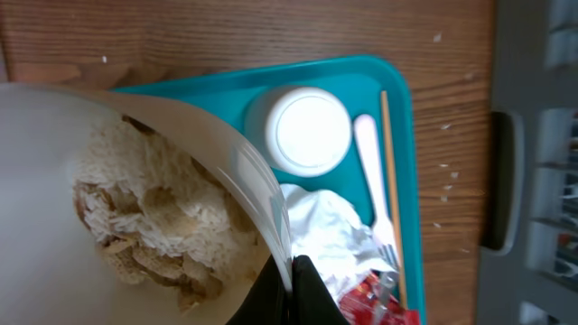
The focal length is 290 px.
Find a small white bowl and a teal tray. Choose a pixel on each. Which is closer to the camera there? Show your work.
Small white bowl: at (298, 121), depth ≈ 17.9 cm
Teal tray: at (354, 77), depth ≈ 26.6 cm
Comparison: 17.9 < 26.6
Answer: small white bowl
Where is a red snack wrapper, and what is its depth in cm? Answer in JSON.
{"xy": [358, 302], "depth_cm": 29.6}
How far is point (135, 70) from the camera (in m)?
0.236
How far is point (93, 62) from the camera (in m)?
0.229
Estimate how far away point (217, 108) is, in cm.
25.0
